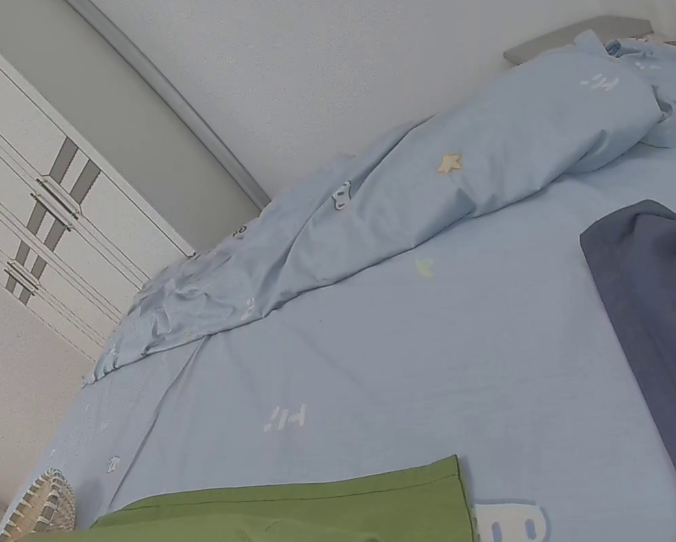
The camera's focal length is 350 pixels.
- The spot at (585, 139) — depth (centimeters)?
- 35.7 centimeters
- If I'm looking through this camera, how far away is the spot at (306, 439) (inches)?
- 11.6 inches
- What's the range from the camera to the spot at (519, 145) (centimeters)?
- 40.5 centimeters
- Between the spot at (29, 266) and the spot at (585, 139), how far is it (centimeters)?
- 229.3 centimeters
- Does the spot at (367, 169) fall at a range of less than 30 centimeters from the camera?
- no
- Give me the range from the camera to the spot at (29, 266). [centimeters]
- 156.3 centimeters
